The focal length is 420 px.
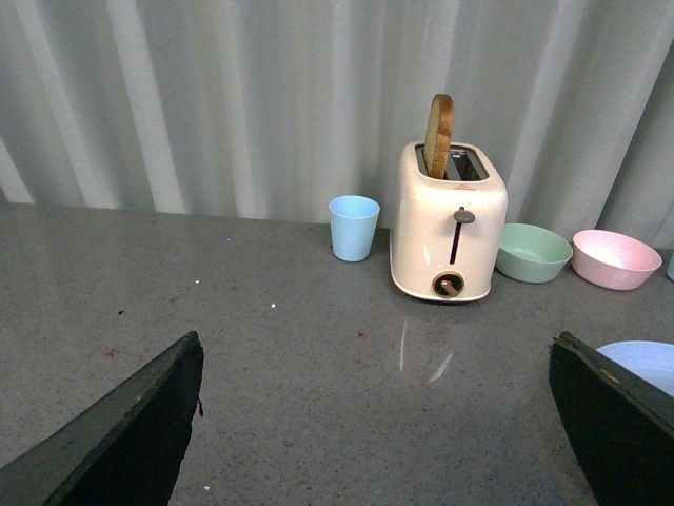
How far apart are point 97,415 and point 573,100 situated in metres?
0.744

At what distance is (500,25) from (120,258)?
0.663m

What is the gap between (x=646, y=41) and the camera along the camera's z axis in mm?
547

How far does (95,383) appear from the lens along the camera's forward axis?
17.36 inches

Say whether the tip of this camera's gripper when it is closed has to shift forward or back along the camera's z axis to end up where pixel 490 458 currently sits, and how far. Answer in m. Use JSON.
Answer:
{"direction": "forward", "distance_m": 0.276}

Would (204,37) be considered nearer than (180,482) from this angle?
No

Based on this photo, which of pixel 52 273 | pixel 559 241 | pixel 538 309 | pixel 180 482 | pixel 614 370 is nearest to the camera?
pixel 614 370

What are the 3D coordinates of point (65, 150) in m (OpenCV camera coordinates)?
(-0.492, -0.198, 0.756)

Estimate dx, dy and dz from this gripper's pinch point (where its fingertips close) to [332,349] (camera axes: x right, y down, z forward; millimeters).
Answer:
(-14, 84, 390)

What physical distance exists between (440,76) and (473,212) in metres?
0.247

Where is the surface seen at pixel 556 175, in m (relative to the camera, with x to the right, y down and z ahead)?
(0.365, -0.139, 0.694)

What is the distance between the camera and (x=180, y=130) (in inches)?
27.99

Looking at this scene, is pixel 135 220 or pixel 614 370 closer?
pixel 614 370

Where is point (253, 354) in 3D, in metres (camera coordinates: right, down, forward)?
(-0.096, 0.109, 0.482)

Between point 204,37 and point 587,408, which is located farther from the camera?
point 204,37

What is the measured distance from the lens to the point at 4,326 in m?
0.514

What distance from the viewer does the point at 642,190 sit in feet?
2.185

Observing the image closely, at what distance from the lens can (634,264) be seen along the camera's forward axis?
64.9 centimetres

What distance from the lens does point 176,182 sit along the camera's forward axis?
752 mm

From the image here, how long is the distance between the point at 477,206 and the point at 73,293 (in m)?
0.544

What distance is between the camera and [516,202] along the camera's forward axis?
714 mm

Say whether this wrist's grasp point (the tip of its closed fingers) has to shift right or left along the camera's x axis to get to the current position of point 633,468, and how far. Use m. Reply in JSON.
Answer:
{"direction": "right", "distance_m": 0.045}

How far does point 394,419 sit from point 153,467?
366 mm

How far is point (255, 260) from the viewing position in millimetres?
656

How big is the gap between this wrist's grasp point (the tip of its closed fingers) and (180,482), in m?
0.333

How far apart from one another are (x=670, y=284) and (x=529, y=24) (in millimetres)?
438

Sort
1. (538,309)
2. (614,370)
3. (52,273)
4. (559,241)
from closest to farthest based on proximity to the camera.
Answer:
(614,370), (538,309), (52,273), (559,241)
